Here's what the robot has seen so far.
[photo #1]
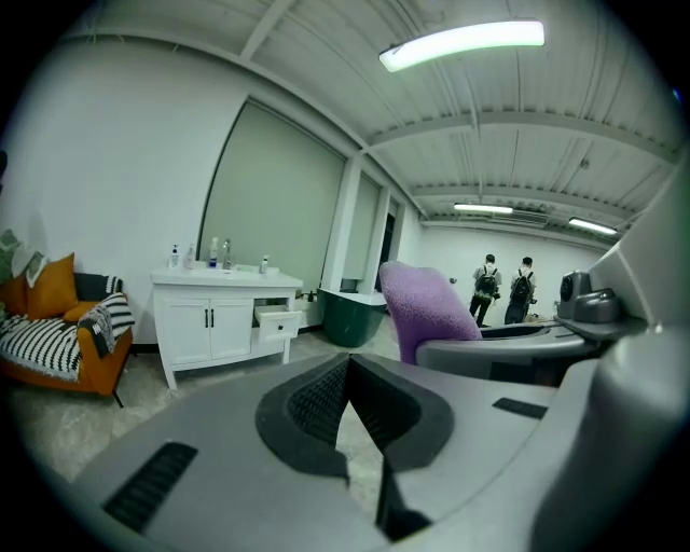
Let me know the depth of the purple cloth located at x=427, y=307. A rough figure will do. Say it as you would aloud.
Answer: One hundred one millimetres.
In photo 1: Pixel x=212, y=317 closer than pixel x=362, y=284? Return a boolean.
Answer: True
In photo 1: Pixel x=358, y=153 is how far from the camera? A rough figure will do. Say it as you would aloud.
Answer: Two thousand eighty-one millimetres.
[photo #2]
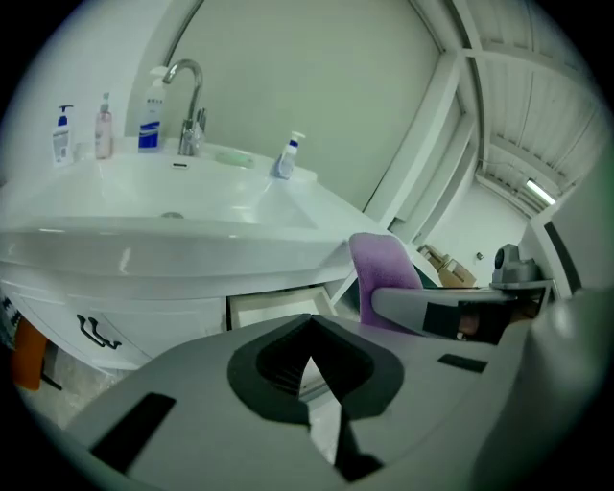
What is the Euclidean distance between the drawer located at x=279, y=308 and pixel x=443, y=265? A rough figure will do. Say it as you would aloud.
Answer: Two thousand seven hundred ninety-two millimetres.
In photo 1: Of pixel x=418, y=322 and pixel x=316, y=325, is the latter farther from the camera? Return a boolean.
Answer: True
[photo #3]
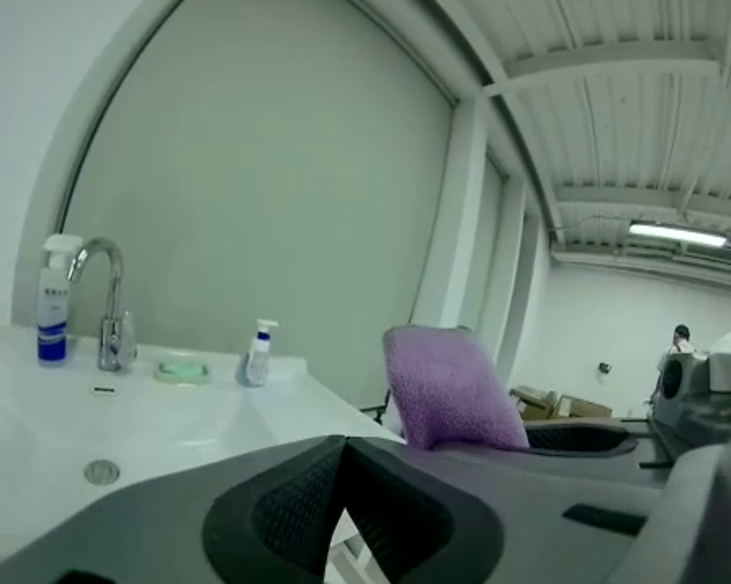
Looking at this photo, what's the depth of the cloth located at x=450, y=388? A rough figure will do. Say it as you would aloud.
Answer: One hundred six millimetres.
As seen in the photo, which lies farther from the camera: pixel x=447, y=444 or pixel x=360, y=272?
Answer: Pixel x=360, y=272.
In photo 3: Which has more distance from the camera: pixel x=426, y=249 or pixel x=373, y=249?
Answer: Pixel x=426, y=249.
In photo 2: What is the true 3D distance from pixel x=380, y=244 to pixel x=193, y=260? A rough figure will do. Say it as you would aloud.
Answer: One hundred seventy-three millimetres.
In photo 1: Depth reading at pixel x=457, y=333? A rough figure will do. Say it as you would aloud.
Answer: Ninety-one millimetres.
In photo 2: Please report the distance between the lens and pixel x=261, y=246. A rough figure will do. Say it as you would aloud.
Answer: One hundred twenty-seven millimetres.
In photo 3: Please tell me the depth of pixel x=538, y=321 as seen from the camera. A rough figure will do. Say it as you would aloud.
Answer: Three thousand two hundred eighty-seven millimetres.
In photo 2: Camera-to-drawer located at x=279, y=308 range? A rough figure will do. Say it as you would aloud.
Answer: Three hundred sixty-one millimetres.
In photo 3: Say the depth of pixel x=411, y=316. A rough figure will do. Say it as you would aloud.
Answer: One thousand four hundred nineteen millimetres.
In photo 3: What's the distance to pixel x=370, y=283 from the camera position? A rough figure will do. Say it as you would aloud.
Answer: One thousand one hundred fifty-eight millimetres.
